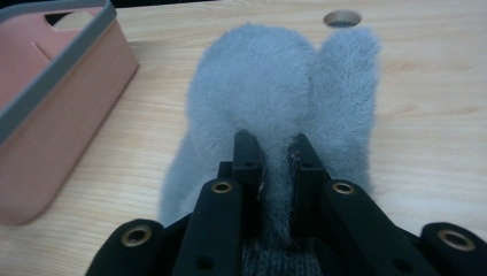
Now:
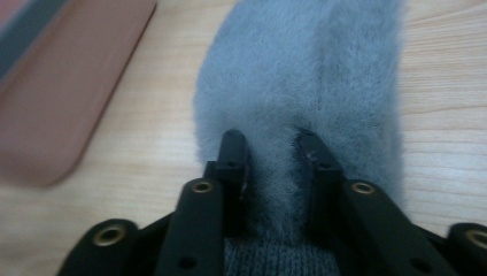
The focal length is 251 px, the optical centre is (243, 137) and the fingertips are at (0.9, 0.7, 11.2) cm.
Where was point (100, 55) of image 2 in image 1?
[81, 117]
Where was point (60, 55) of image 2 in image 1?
[48, 119]
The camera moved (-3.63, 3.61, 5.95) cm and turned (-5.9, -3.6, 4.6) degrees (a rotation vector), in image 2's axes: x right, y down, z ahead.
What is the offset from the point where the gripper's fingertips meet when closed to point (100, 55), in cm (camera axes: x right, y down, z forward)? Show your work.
Match in image 1: (81, 117)
Lens distortion: small
With the camera's turn undone = (81, 117) rotated by (5.9, 3.6, -4.6) degrees = (99, 104)
Disparity in y = 104 - 55 = 49 px
Pixels from centre = 104 - 137 = -33 px
Depth = (focal length * move down - pixels from centre * move ahead) / disparity = (251 * 3.61 - (-33) * 5.95) / 49 = (906.11 - (-196.35)) / 49 = 1102.46 / 49 = 22.5 cm
Right of the camera ≈ -13.0 cm
Down from the camera ≈ -7.4 cm
Offset = (right, down, depth) - fingertips = (-13.0, -7.4, 22.5) - (0.9, 0.7, 11.2) = (-13.9, -8.1, 11.3) cm
Between the fingers? no
